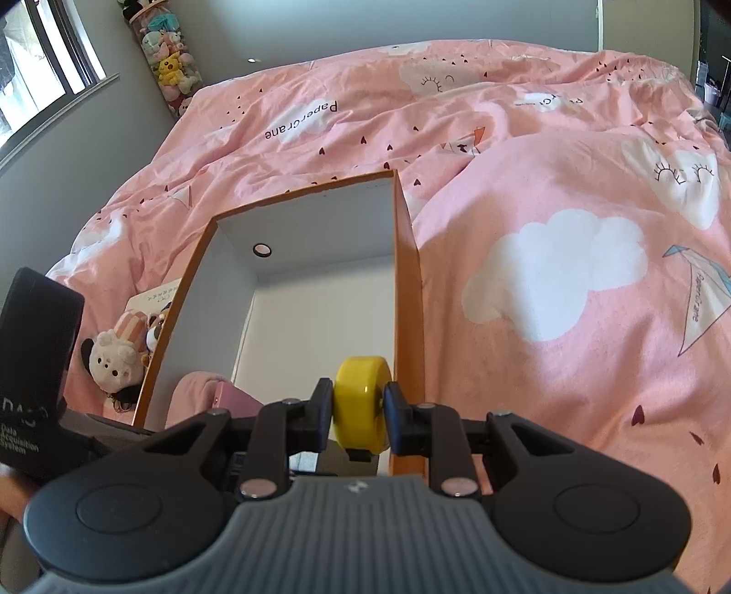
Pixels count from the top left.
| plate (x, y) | can't see any plate |
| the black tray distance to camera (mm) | can't see any black tray |
